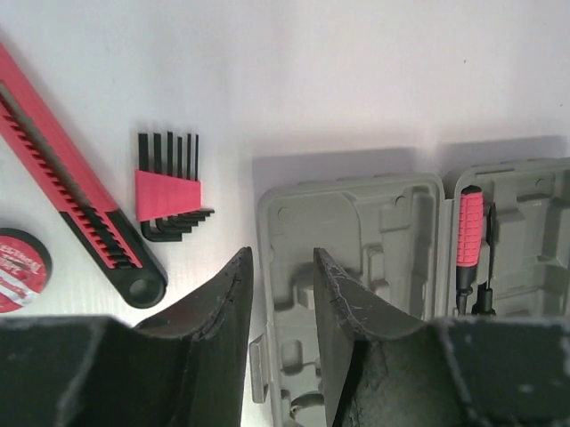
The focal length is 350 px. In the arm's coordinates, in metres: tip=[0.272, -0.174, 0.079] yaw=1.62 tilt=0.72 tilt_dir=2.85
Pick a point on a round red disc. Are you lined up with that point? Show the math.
Round red disc: pixel (24, 258)
Going straight down, the gripper lands at: (251, 223)
Gap right in the image ≈ -0.119 m
Gap up in the image ≈ -0.007 m
Image right, in the arm's axes = (cos(yaw), sin(yaw)) = (cos(1.62), sin(1.62)) = (-0.049, 0.999)
Image up, in the arm's axes = (-sin(yaw), cos(yaw)) = (-0.999, -0.049)
Move = gap right × image right + gap up × image up = -0.119 × (-0.049, 0.999) + (-0.007) × (-0.999, -0.049) = (0.013, -0.119) m
Goal = tip + move = (0.272, -0.174) + (0.013, -0.119) = (0.285, -0.293) m
Length of the move = √(0.013² + (-0.119)²) = 0.120 m
Lined up (within 0.02 m)? 0.120 ≥ 0.02, so no
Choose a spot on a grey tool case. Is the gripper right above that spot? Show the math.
Grey tool case: pixel (386, 226)
Going straight down, the gripper lands at: (251, 223)
Gap right in the image ≈ 0.091 m
Gap up in the image ≈ -0.006 m
Image right, in the arm's axes = (cos(yaw), sin(yaw)) = (cos(1.62), sin(1.62)) = (-0.049, 0.999)
Image up, in the arm's axes = (-sin(yaw), cos(yaw)) = (-0.999, -0.049)
Move = gap right × image right + gap up × image up = 0.091 × (-0.049, 0.999) + (-0.006) × (-0.999, -0.049) = (0.002, 0.091) m
Goal = tip + move = (0.272, -0.174) + (0.002, 0.091) = (0.274, -0.083) m
Length of the move = √(0.002² + 0.091²) = 0.091 m
Lined up (within 0.02 m)? 0.091 ≥ 0.02, so no
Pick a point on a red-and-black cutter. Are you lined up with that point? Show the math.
Red-and-black cutter: pixel (30, 129)
Going straight down, the gripper lands at: (251, 223)
Gap right in the image ≈ -0.108 m
Gap up in the image ≈ 0.056 m
Image right, in the arm's axes = (cos(yaw), sin(yaw)) = (cos(1.62), sin(1.62)) = (-0.049, 0.999)
Image up, in the arm's axes = (-sin(yaw), cos(yaw)) = (-0.999, -0.049)
Move = gap right × image right + gap up × image up = -0.108 × (-0.049, 0.999) + 0.056 × (-0.999, -0.049) = (-0.051, -0.111) m
Goal = tip + move = (0.272, -0.174) + (-0.051, -0.111) = (0.221, -0.285) m
Length of the move = √((-0.051)² + (-0.111)²) = 0.122 m
Lined up (within 0.02 m)? 0.122 ≥ 0.02, so no
